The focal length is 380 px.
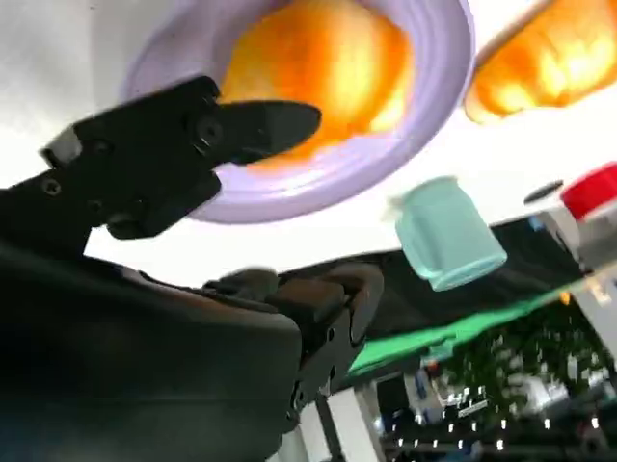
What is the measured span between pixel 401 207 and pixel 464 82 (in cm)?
21.5

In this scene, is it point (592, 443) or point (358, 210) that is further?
point (592, 443)

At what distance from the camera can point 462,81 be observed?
21.7cm

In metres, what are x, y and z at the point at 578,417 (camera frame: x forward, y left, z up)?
(3.712, -2.681, -1.821)

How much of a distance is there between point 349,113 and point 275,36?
0.047 m

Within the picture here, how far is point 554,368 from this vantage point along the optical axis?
358.4 centimetres

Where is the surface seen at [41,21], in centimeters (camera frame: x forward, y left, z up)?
(14.3, 10.2, 8.2)

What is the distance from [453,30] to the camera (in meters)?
0.187

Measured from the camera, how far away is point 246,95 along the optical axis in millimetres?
177

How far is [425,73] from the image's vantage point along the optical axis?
0.222 metres

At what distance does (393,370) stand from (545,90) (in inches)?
45.52

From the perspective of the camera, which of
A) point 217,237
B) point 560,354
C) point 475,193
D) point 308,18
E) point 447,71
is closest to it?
point 308,18

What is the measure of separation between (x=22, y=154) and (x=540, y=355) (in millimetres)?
4404

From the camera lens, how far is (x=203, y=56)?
176 mm

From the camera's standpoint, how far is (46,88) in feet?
0.541

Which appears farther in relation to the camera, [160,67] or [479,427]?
[479,427]

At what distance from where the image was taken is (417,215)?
0.376m

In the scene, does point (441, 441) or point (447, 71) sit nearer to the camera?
point (447, 71)

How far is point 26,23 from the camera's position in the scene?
142 mm

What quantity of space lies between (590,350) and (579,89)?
415.7 cm

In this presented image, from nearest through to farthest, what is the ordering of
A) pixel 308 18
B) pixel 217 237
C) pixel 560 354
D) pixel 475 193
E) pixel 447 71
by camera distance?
pixel 308 18, pixel 447 71, pixel 217 237, pixel 475 193, pixel 560 354

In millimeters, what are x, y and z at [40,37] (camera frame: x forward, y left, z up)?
(147, 105, 78)

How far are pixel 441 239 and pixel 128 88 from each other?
28.8 cm
